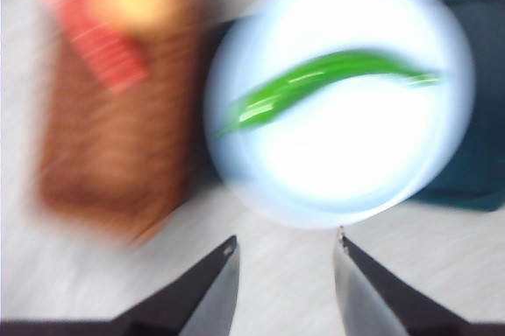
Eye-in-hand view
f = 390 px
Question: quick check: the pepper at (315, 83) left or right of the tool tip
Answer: Hmm, right.

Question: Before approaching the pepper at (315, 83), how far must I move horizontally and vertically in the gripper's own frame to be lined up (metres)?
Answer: Move the gripper 0.021 m to the right and 0.022 m up.

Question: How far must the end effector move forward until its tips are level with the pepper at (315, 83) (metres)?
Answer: That'd be 0.213 m.

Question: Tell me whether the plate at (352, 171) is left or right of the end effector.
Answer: Right!

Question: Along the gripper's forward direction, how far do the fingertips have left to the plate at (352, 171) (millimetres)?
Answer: 188 mm along the approach axis.

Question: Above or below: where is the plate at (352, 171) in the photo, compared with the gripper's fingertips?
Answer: The plate at (352, 171) appears above the gripper's fingertips in the photo.

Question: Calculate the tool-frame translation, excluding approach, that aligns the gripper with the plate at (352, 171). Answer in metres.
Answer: To line the gripper up with the plate at (352, 171) in its own frame, it should move 0.051 m to the right and 0.044 m down.

